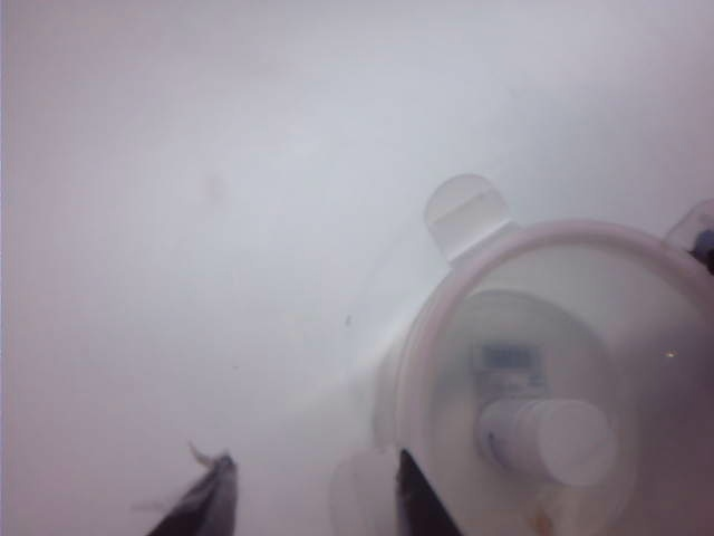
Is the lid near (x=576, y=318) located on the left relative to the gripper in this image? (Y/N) N
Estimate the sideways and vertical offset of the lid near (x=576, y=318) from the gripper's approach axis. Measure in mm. 122 mm right, 79 mm down
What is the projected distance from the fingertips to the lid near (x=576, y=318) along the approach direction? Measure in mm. 166 mm
